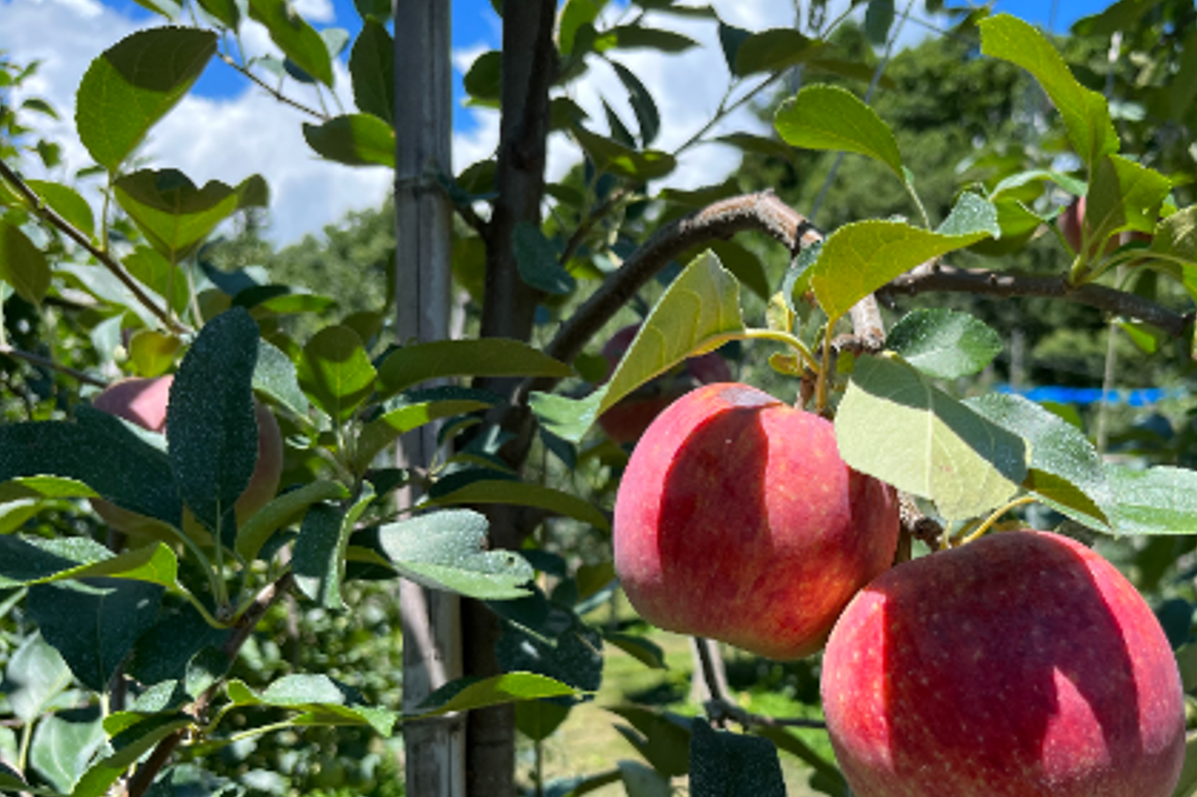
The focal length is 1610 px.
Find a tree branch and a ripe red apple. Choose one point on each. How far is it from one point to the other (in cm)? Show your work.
Tree branch: pixel (84, 244), depth ≈ 52.4 cm
Ripe red apple: pixel (1004, 704), depth ≈ 34.3 cm
Gap across the image ≈ 30.5 cm
Depth gap = 52.4 - 34.3 = 18.1 cm
Distance = sqrt(gap across the image^2 + depth gap^2) = sqrt(30.5^2 + 18.1^2) = 35.5 cm
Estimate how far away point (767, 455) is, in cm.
36.1
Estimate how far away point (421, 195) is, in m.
0.552
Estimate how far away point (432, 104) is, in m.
0.551
